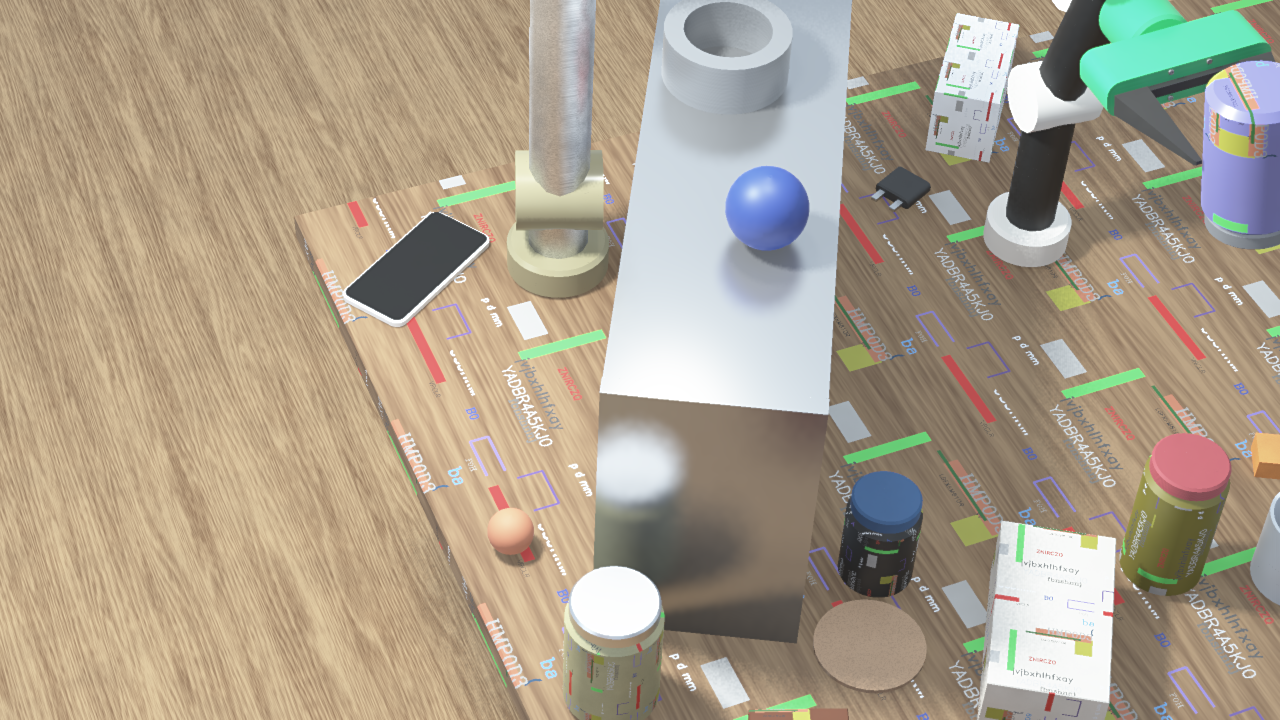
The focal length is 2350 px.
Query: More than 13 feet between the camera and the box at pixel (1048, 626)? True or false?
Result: False.
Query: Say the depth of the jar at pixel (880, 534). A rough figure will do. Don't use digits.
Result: Six feet.
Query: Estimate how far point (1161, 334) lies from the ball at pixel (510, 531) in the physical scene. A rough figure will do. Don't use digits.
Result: Two feet.
